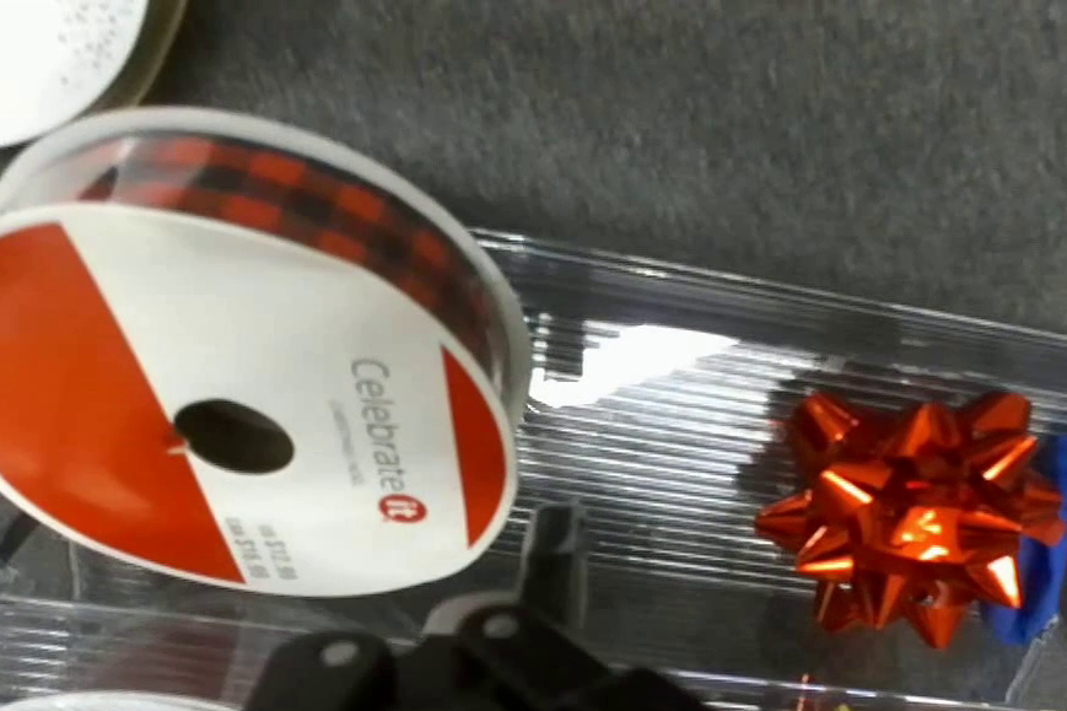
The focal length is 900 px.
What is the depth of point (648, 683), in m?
0.096
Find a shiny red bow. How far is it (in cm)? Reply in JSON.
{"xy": [917, 515], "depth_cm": 18.8}
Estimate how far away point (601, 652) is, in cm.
23.7
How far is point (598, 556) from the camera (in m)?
0.226
